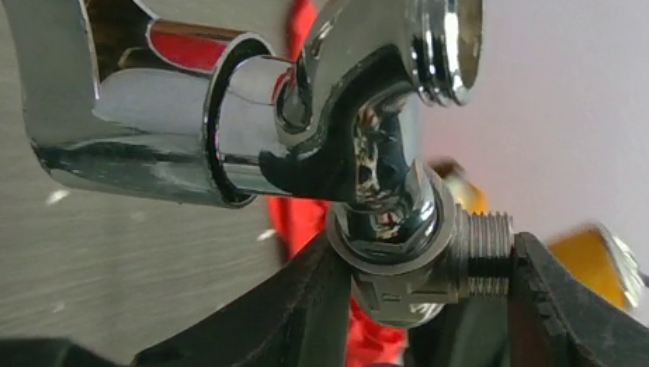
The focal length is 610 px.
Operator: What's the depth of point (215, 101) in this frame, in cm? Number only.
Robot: 10.7
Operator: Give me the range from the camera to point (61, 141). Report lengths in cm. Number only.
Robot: 12.0
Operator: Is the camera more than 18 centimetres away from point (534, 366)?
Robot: No.
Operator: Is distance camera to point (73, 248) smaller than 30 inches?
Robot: Yes.
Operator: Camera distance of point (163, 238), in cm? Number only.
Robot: 45.2
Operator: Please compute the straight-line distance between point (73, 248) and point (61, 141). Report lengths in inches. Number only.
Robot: 11.2
